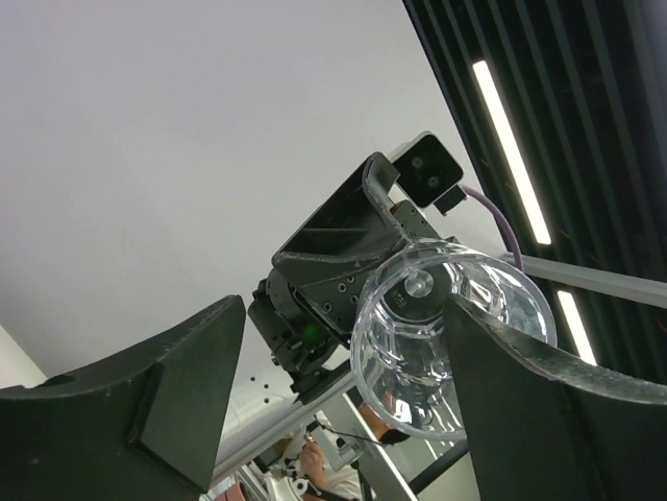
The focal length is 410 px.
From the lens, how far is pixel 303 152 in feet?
2.676

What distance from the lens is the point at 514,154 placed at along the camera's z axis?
2451 mm

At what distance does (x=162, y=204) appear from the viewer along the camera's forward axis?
0.740m

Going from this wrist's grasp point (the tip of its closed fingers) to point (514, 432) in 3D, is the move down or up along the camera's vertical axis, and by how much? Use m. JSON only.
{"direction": "down", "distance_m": 0.019}

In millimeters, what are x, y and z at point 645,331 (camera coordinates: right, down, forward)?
(1773, 462, 2326)

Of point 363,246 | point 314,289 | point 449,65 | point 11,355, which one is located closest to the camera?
point 363,246

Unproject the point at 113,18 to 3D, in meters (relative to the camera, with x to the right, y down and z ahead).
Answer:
(-0.380, -0.392, 0.677)

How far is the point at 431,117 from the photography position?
901mm

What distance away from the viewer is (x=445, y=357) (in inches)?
6.23

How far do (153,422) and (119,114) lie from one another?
0.758 m

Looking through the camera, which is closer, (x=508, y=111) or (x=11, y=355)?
(x=11, y=355)

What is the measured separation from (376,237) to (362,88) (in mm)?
734

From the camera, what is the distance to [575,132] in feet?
6.795

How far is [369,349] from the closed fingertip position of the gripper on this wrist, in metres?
0.019

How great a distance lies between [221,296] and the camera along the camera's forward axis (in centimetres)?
80.0

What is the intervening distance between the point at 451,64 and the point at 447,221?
6.564 ft

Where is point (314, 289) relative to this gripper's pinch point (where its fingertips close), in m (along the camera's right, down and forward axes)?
(-0.014, 0.002, 0.073)

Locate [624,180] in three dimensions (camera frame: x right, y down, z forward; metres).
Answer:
(1.410, -0.351, 1.985)

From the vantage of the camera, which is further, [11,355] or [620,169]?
[620,169]

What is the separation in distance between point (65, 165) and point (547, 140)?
2.257m

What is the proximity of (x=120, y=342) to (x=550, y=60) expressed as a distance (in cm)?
220.6

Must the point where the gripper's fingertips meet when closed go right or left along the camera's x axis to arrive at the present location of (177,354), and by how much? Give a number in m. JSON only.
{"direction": "left", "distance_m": 0.037}

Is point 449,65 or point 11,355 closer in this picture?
point 11,355

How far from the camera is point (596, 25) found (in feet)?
5.587

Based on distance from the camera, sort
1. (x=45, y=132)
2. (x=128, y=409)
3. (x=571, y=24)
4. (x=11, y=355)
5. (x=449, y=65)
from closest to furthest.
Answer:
(x=128, y=409) < (x=11, y=355) < (x=45, y=132) < (x=571, y=24) < (x=449, y=65)

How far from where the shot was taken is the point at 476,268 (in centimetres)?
15.6

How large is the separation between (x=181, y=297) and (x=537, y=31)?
6.784 ft
